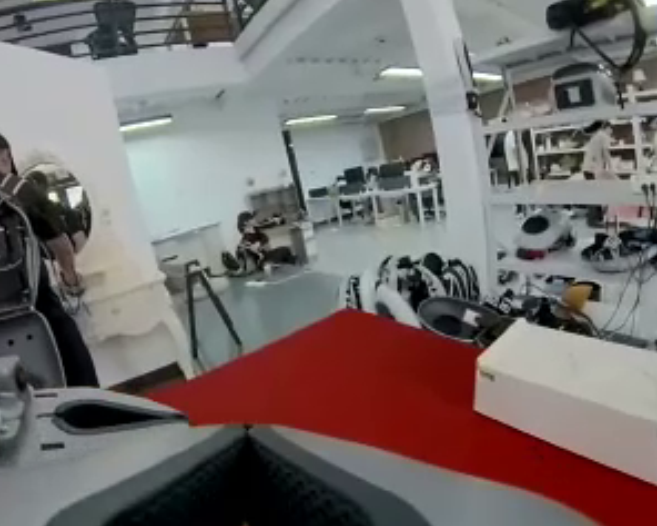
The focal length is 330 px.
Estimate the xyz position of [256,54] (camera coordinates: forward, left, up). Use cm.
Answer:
(330.9, 71.9, 232.1)

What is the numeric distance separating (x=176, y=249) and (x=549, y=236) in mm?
4119

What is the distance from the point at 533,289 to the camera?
8.315 feet

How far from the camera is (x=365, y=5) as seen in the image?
2470mm

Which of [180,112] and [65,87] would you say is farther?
[180,112]

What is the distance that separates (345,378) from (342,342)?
12.4cm

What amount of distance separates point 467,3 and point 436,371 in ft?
13.595

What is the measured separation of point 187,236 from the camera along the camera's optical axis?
431.1cm

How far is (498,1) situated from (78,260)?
4.724 meters

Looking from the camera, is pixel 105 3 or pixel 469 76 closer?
pixel 469 76

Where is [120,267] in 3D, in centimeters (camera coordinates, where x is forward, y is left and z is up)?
(175.4, 123.3, -2.4)

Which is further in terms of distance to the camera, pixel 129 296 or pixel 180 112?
pixel 180 112

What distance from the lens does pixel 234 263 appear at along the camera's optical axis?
13.861 feet

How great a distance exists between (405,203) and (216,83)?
4.215 metres

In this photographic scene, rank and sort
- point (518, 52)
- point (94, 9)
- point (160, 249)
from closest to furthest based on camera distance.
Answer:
point (518, 52) → point (94, 9) → point (160, 249)

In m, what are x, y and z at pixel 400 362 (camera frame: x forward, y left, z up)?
(0.575, -0.128, -0.171)

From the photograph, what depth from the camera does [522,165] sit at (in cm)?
241.8

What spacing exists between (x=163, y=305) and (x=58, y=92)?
1457 millimetres

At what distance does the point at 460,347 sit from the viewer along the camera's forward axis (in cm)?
58.3

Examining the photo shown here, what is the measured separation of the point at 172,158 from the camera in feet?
13.992

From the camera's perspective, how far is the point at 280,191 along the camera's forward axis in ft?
16.845

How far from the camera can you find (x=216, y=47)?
3312mm

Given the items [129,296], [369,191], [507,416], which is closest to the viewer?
[507,416]
